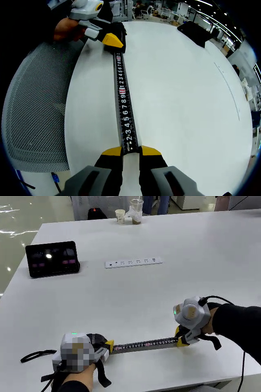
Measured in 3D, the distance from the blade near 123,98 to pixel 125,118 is 3.5 centimetres.
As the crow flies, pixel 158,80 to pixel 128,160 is 16.2 centimetres.
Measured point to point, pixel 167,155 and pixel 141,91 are 12.7 centimetres apart.
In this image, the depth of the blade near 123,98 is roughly 14.4 centimetres.
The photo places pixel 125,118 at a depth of 12.7 centimetres.
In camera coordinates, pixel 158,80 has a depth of 17.2 centimetres.
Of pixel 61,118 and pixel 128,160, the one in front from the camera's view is pixel 128,160.
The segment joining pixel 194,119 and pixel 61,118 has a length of 28.7 centimetres.
